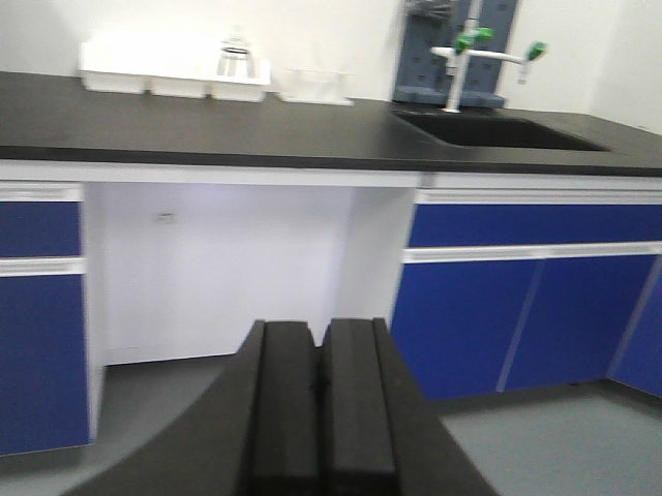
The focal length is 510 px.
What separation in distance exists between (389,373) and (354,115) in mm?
1366

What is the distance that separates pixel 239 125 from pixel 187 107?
7.23 inches

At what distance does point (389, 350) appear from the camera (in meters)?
0.10

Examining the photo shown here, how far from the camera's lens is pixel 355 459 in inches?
2.90

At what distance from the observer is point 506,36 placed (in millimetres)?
1746

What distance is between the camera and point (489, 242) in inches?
47.85

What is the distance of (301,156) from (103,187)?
571 mm

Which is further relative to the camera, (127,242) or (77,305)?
(127,242)

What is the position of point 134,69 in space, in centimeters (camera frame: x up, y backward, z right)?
(39.6, -131.1, -46.4)

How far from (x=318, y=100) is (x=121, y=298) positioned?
79.6 centimetres

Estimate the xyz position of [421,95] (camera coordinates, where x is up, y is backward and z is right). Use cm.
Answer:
(42.3, -167.0, 33.6)

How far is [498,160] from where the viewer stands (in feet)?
3.67

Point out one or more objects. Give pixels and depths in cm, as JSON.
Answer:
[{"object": "black table", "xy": [207, 130], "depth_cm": 106.4}, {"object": "green-handled tap", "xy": [465, 52], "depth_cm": 140.5}, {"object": "sink", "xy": [498, 130], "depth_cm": 168.4}]

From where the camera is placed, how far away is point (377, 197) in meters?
1.29

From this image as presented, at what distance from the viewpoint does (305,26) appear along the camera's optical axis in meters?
1.59

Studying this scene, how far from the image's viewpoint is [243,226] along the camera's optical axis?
141.7cm

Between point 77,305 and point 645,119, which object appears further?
point 645,119

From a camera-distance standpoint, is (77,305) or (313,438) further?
(77,305)
